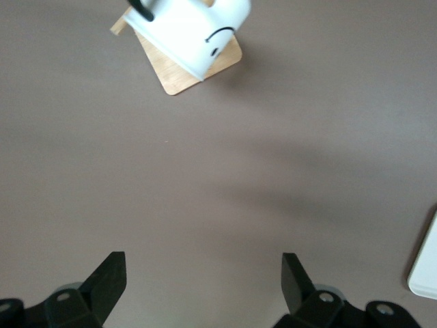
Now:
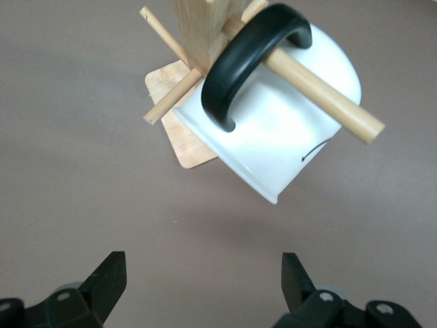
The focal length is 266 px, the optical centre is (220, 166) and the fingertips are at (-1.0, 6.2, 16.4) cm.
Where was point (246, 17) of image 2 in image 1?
out of view
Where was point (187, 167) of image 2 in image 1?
[171, 93]
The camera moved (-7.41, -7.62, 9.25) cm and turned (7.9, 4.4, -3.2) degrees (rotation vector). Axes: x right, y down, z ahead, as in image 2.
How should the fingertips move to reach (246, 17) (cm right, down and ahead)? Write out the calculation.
Match in image 1: out of view, so can't triangulate
Depth ≈ 18.8 cm
Right of the camera ≈ 1.9 cm
Down from the camera ≈ -10.7 cm
From the fingertips = (right, down, depth) - fingertips = (1.9, -10.7, 18.8) - (-1.0, 6.2, 16.4) = (2.9, -16.9, 2.4) cm
If I closed now, would that point be between the fingertips? no
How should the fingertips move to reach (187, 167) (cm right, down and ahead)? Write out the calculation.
Match in image 1: (171, 93)
Lens distortion: small
Without the rotation = (171, 93) rotated by (-7.9, -4.4, 3.2) degrees = (154, 127)
Disparity in y = 127 - 167 = -40 px
Pixels from centre = 127 - 166 = -39 px
Depth = (focal length · move down - pixels from centre · move ahead) / disparity = (266 · (-7.62) - (-39) · 9.25) / (-40) = (-2026.92 - (-360.75)) / (-40) = -1666.17 / (-40) = 41.7 cm
Right of the camera ≈ -5.2 cm
Down from the camera ≈ 0.0 cm
From the fingertips = (right, down, depth) - fingertips = (-5.2, 0.0, 41.7) - (-1.0, 6.2, 16.4) = (-4.2, -6.2, 25.3) cm
If I closed now, would that point be between the fingertips? no
